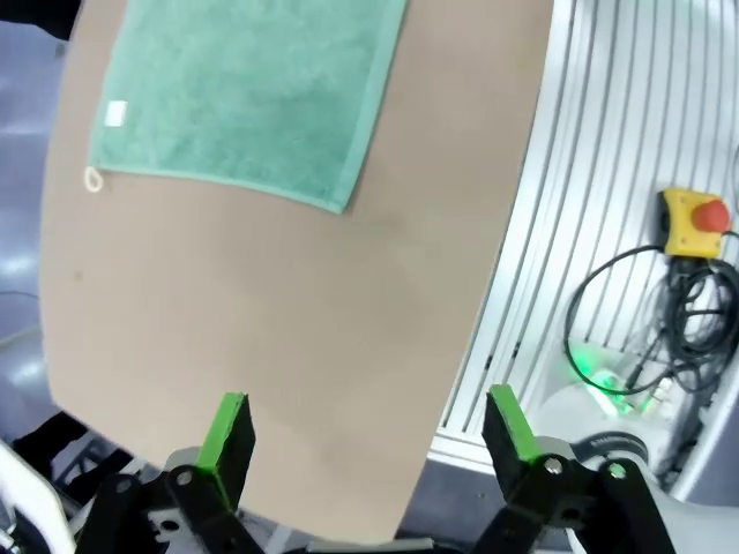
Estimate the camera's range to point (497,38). It's about 324 millimetres away.
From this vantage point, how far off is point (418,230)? 380 millimetres.
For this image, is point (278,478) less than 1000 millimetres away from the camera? Yes.
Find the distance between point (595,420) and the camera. Point (595,420) sits about 427 millimetres away.
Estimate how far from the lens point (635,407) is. I'd estimate 437 millimetres.
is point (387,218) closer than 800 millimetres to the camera Yes.
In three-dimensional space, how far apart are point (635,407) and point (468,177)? approx 362 millimetres
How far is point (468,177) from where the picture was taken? Its depth is about 360 millimetres.
